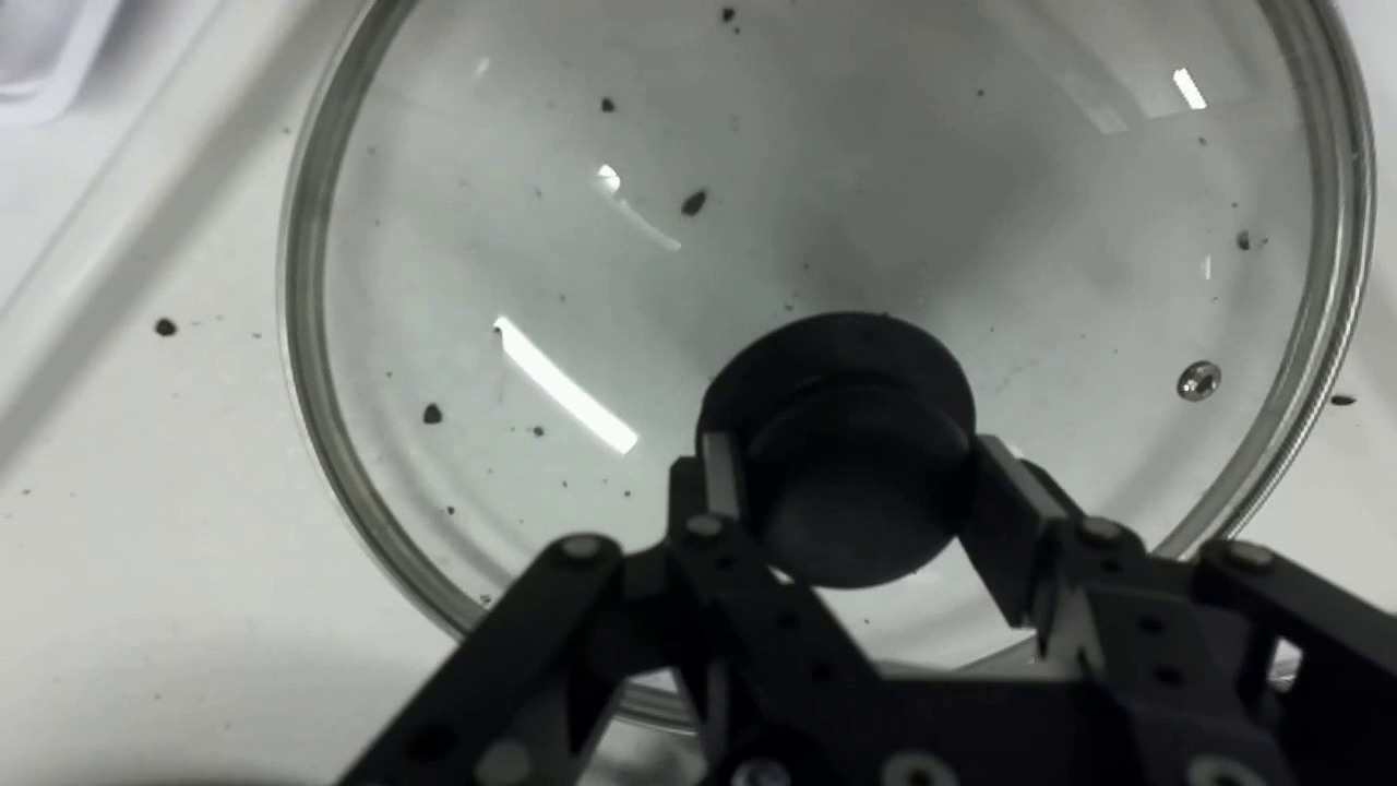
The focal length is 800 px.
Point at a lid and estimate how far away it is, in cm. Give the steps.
Pixel: (613, 181)
Endpoints: (285, 316), (1353, 316)
Size in the image = 1353 - 285 = 1068 px
Real size ≈ 25.8 cm
Depth = focal length · real size / size in the image = 800 · 25.8 / 1068 = 19.3 cm
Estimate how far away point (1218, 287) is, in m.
0.225
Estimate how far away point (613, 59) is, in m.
0.188
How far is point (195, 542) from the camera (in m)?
0.242
